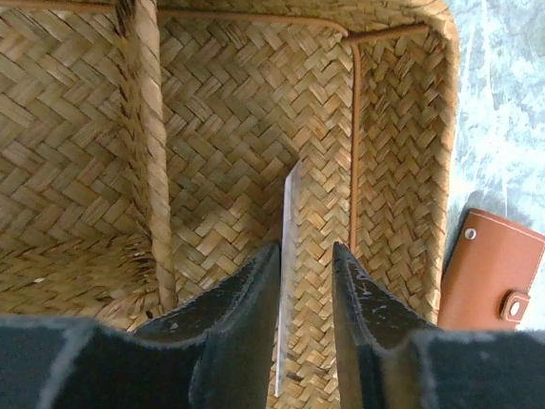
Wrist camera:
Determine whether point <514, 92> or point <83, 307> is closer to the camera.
point <83, 307>

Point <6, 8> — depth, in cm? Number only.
13.5

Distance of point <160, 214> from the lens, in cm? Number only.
10.6

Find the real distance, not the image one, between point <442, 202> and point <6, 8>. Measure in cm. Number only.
15.6

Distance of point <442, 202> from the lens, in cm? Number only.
14.6

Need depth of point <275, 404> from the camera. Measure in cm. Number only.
21.4

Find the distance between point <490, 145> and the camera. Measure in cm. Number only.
23.9

